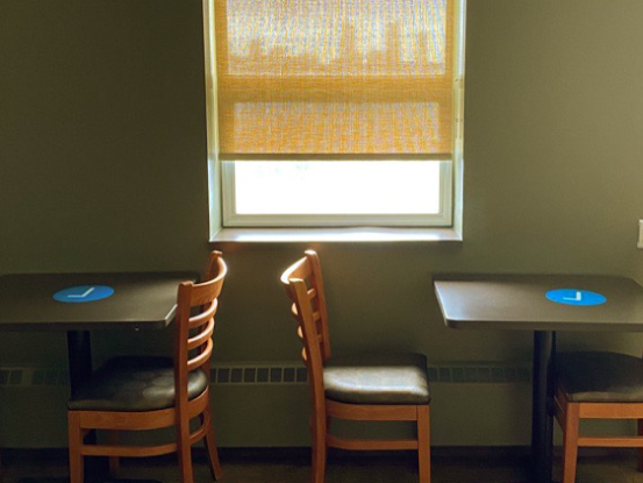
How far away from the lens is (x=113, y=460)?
313 cm

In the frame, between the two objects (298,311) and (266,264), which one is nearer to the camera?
(298,311)

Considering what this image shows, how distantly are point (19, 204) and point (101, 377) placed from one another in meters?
0.84

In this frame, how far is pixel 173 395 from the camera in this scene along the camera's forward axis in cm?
263

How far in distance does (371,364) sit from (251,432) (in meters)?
0.65

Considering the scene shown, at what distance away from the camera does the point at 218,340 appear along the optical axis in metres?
3.23

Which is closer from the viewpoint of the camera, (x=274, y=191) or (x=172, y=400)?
(x=172, y=400)

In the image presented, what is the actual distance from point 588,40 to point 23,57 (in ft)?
6.96

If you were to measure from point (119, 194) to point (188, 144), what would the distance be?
1.12 ft

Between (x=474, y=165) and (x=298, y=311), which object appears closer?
(x=298, y=311)

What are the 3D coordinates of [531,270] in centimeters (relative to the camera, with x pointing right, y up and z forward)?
(83, -11, 313)

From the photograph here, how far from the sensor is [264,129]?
3186mm

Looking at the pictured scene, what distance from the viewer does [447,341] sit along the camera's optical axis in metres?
3.20

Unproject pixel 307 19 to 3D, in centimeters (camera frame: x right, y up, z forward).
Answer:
(-5, 86, 311)

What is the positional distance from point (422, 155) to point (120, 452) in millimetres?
1565

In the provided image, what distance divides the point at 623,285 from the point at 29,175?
229 cm

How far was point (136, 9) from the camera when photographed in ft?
9.94

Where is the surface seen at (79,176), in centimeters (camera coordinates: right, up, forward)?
(-93, 25, 315)

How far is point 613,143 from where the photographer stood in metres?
3.03

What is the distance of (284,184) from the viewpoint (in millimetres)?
3341

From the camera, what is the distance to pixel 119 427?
2.61 meters
